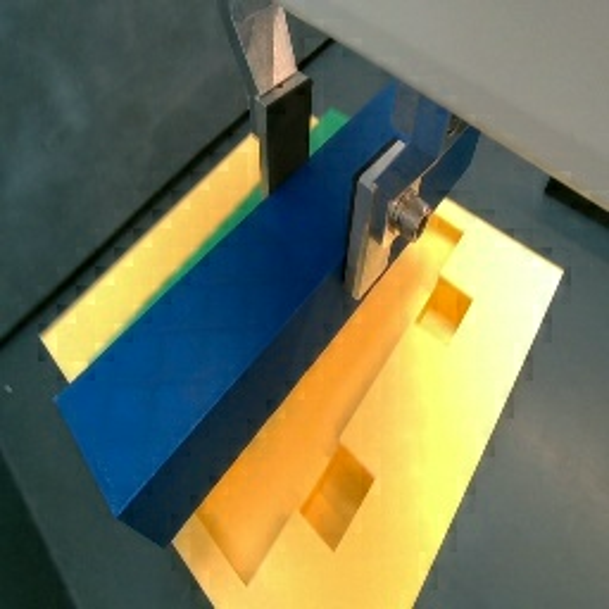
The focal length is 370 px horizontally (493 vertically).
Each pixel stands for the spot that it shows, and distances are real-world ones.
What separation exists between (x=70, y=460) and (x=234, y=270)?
0.658 feet

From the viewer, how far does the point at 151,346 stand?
113 millimetres

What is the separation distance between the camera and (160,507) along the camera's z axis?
105 millimetres

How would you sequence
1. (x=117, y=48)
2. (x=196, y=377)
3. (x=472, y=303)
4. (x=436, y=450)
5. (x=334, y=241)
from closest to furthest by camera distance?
1. (x=196, y=377)
2. (x=334, y=241)
3. (x=436, y=450)
4. (x=472, y=303)
5. (x=117, y=48)

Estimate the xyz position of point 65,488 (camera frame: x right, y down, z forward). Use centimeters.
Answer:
(-15.2, 8.9, 24.2)

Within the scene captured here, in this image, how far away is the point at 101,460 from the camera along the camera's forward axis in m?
0.10

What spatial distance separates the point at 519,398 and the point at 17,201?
389 mm

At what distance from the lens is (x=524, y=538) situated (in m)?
0.21

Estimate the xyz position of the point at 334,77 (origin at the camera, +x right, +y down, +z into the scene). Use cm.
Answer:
(4.2, -19.8, 42.6)

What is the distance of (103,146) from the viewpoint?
324 mm

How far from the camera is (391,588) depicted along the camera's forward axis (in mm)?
159

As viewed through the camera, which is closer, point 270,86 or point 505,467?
point 270,86

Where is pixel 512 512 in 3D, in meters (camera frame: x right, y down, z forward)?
(0.127, 0.091, 0.217)

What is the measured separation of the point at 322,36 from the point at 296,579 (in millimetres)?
436

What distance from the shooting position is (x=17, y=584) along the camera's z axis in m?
0.20

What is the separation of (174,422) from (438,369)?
0.15m

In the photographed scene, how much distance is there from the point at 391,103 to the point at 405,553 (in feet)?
0.50

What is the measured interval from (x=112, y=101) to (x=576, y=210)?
40.8cm

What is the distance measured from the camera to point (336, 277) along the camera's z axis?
0.13 metres

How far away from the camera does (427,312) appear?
24.8 centimetres

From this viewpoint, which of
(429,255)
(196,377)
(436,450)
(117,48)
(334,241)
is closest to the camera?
(196,377)

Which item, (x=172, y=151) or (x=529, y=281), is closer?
(x=529, y=281)

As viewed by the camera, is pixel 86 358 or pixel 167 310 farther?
pixel 86 358
